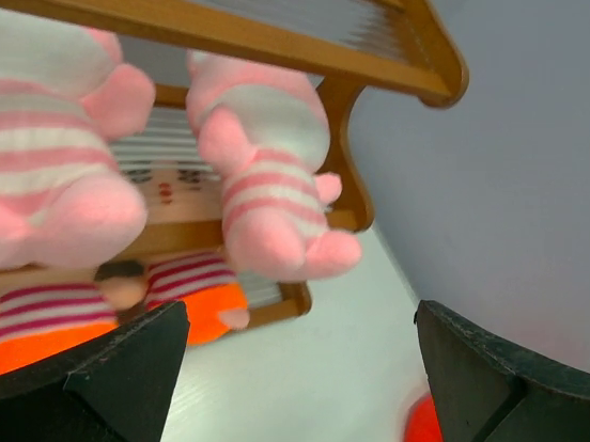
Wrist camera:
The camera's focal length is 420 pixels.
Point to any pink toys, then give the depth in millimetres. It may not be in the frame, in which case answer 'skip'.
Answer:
column 261, row 160, 265 millimeters
